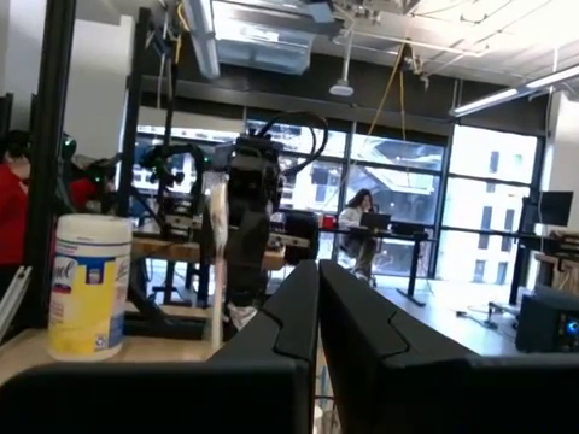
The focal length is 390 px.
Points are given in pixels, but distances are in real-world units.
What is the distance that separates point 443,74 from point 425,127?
27.11 inches

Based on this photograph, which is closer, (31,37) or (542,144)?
(31,37)

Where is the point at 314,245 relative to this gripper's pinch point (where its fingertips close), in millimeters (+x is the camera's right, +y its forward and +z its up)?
(20, 365, -17)

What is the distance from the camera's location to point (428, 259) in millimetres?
5106

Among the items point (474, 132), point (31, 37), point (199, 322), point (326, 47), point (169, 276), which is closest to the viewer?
point (199, 322)

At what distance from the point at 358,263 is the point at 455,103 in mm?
2410

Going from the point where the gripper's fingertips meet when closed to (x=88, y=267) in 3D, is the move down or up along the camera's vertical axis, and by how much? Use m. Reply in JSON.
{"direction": "down", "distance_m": 0.054}

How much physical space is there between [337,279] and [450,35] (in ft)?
14.769

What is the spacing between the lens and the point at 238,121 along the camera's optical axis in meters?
4.616

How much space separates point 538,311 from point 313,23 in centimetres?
304.1

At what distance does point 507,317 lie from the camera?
12.726ft

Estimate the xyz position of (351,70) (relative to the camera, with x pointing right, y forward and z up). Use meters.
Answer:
(0.761, 4.787, 1.800)

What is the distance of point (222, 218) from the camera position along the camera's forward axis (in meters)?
0.425

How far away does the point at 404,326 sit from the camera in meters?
0.069

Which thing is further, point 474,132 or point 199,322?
point 474,132

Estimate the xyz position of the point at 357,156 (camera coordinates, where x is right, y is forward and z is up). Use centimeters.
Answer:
(85.7, 494.1, 76.9)

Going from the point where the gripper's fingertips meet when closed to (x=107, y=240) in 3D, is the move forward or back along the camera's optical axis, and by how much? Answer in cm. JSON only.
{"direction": "forward", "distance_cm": 45.8}

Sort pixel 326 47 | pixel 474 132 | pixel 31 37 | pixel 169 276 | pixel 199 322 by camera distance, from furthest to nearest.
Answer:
pixel 474 132, pixel 326 47, pixel 31 37, pixel 169 276, pixel 199 322

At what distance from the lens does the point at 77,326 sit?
55.8 cm

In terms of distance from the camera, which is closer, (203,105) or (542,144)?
(203,105)

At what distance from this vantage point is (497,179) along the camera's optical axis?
515.6 centimetres

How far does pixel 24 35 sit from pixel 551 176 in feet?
19.850

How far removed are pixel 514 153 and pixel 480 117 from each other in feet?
2.210

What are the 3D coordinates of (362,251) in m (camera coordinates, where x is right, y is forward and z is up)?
(0.832, 4.496, -0.391)

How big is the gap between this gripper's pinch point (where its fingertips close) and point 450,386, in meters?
0.071

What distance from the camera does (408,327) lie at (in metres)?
0.068

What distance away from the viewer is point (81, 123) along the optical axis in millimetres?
3470
